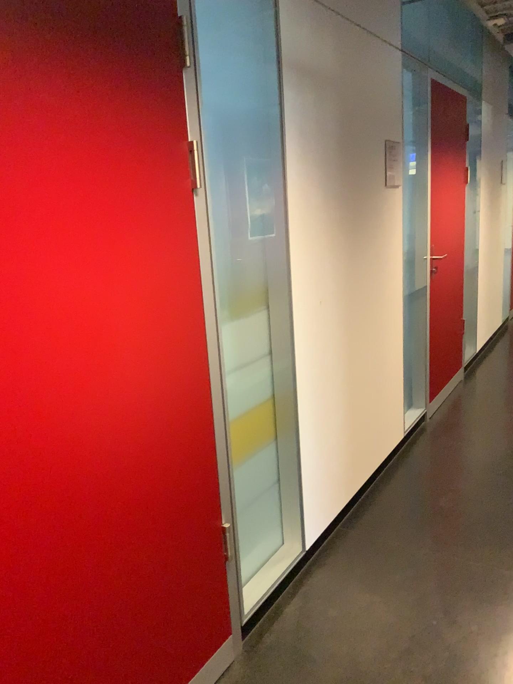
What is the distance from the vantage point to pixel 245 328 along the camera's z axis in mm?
2027

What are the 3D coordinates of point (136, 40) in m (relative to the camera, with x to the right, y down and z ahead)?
(-0.28, -0.69, 1.34)

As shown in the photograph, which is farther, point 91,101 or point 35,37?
point 91,101

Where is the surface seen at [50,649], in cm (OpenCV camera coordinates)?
(-45, 68, 124)

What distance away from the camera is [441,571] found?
2.22 meters

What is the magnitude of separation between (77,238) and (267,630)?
152 centimetres

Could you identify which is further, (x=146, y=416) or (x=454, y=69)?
(x=454, y=69)

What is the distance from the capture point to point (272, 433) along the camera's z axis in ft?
7.23

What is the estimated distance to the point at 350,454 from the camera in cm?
267

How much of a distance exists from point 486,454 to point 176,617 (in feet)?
7.15

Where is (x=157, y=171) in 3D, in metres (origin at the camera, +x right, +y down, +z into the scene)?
(-0.24, -0.41, 1.42)

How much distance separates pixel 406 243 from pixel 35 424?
251 cm

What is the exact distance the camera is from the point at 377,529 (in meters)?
2.54

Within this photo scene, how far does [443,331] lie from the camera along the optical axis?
13.2ft

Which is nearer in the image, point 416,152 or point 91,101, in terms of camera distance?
point 91,101

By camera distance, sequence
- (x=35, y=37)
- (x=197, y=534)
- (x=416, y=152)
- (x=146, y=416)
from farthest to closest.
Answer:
(x=416, y=152)
(x=197, y=534)
(x=146, y=416)
(x=35, y=37)

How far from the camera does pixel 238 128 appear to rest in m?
1.88

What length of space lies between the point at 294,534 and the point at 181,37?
1793 millimetres

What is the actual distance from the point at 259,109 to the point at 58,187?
962 millimetres

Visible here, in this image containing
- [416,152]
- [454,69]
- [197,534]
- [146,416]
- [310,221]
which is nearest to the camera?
[146,416]

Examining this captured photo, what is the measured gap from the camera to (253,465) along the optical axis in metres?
2.15

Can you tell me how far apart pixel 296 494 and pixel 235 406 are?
0.50 m

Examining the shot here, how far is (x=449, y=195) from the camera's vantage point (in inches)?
151
